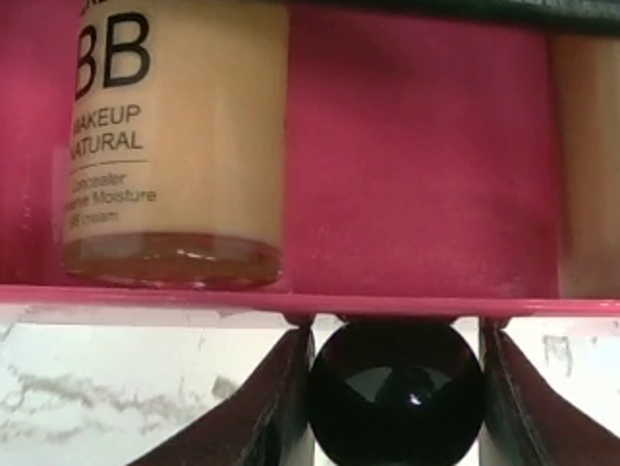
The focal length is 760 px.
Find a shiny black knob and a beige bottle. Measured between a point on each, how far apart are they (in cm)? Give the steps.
Shiny black knob: at (396, 385), depth ≈ 12.2 cm
Beige bottle: at (174, 203), depth ≈ 10.5 cm
Gap in the image plane ≈ 4.2 cm
Depth gap = 12.2 − 10.5 = 1.7 cm
Distance = √(gap in the image plane² + depth gap²) = √(4.2² + 1.7²) = 4.5 cm
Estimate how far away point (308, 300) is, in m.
0.109
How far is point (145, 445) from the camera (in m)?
0.266
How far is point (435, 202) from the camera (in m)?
0.139
